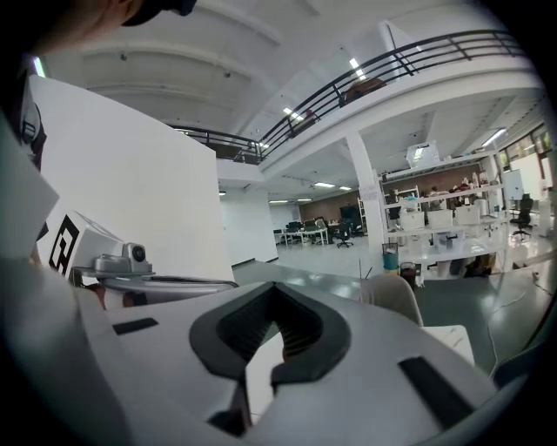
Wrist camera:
Point (291, 216) — depth? A rough figure will do.
=> 6.5 m
Does point (261, 182) appear closer to the camera than point (171, 258) in this picture?
=> no
I need the actual distance from point (223, 105) to point (171, 266), not the on-screen one. A rough figure will do.
=> 5.8 m
Say which is more distant from the camera: point (340, 278) or point (223, 105).
=> point (223, 105)
How far does point (324, 165) lie from the point of view of this shot? A rough figure will do.
=> 3.4 m
Is it more than 1.6 m from the camera to point (171, 266)?
=> no
